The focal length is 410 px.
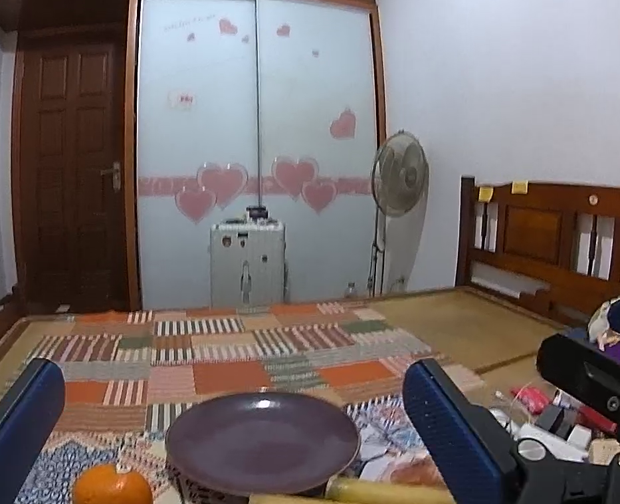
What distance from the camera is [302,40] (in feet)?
7.522

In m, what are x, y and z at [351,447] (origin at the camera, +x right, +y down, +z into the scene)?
(0.047, 0.192, 0.373)

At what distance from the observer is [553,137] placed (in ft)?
4.433

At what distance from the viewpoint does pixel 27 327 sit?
3.702 ft

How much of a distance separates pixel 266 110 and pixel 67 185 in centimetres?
147.5

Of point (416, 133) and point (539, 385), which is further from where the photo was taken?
point (416, 133)

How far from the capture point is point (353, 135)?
2.485m

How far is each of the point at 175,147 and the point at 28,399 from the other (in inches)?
88.99

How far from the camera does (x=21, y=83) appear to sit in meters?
2.198

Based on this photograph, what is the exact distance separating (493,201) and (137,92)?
1919 millimetres

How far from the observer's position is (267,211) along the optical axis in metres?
2.135

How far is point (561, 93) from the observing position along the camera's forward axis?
1.273 metres

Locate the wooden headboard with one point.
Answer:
[600, 243]

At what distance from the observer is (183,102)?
212.4cm

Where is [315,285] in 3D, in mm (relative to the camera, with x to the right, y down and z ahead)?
(39, 205, 2513)

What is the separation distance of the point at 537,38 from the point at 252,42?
160.6 cm

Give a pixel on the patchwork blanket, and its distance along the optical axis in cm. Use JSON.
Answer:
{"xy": [234, 349], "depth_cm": 114.0}

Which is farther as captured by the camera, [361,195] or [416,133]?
[361,195]

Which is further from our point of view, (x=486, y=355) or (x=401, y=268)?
(x=401, y=268)
